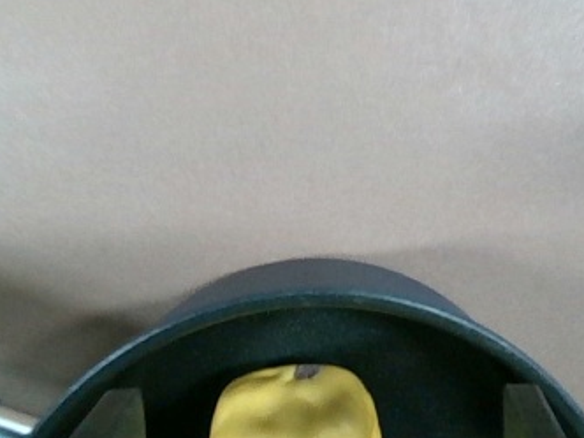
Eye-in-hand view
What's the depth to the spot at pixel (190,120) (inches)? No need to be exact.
Approximately 10 in
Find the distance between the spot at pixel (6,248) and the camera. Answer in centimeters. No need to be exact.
Approximately 26 cm
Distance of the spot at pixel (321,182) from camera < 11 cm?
No
